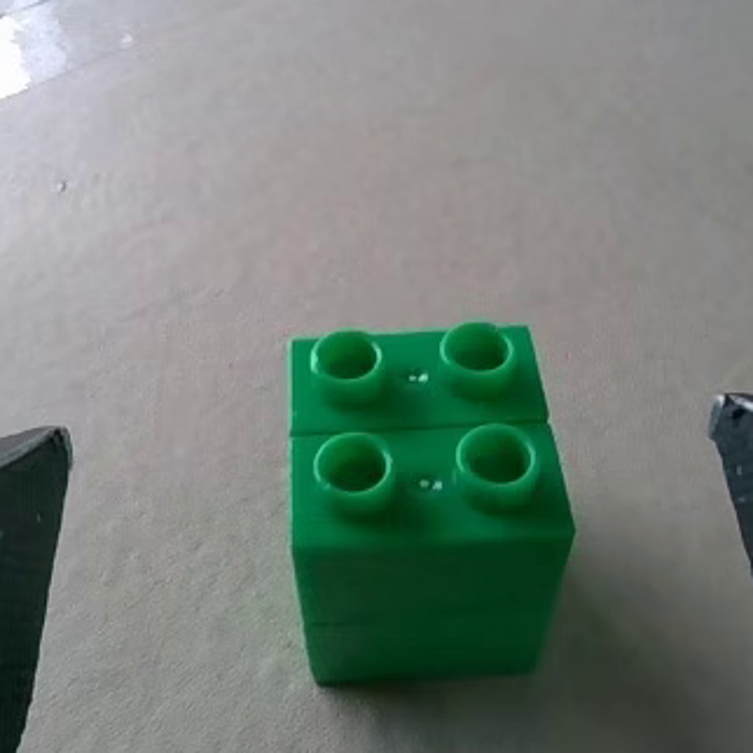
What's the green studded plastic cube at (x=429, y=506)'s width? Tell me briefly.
Something like 3.2 centimetres.
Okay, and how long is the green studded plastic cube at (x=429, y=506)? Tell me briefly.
It comes to about 4.8 centimetres.
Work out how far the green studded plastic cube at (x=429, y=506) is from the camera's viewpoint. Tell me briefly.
Roughly 10.6 centimetres.
